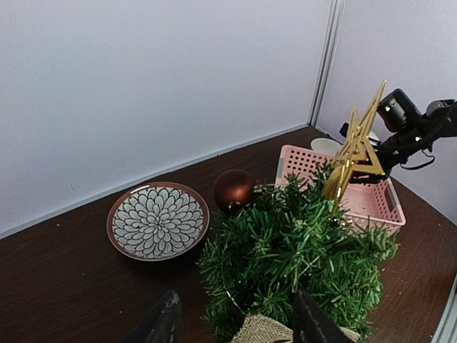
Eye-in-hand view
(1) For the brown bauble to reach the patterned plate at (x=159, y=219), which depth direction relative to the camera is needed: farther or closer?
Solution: farther
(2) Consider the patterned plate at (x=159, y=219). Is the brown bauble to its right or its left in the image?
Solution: right
